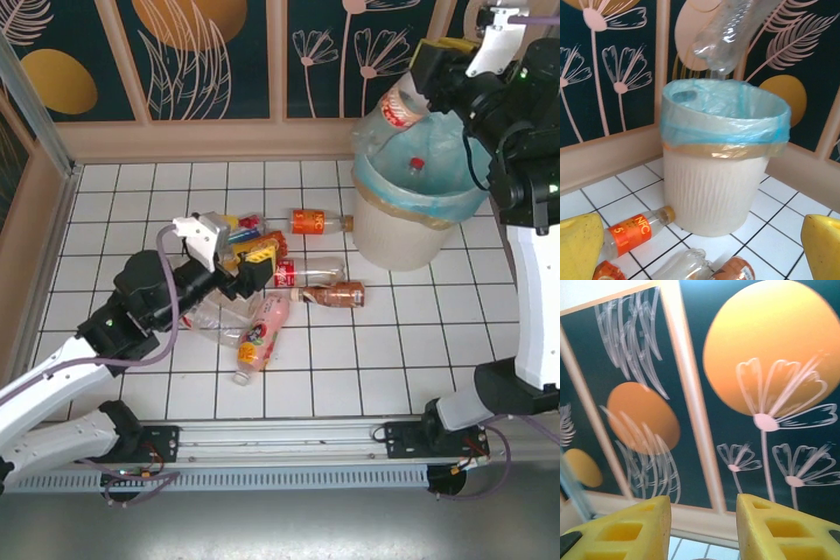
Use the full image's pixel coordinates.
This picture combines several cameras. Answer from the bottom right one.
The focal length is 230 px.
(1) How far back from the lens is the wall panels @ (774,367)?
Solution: 452 mm
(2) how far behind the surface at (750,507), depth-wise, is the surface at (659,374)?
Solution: 474 mm
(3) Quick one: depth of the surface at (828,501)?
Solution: 549 mm
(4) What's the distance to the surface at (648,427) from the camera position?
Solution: 643 mm
